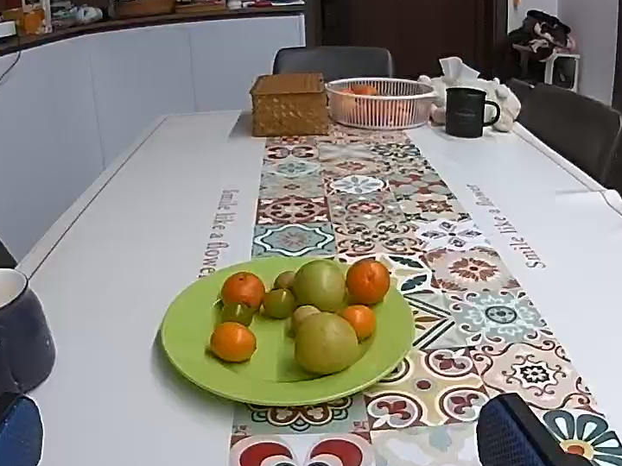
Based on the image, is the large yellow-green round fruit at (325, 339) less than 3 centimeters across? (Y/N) N
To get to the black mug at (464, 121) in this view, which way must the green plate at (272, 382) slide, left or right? right
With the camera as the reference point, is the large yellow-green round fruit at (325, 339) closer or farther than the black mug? closer
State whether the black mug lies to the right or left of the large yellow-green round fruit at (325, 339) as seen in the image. right
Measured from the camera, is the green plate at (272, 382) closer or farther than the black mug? closer
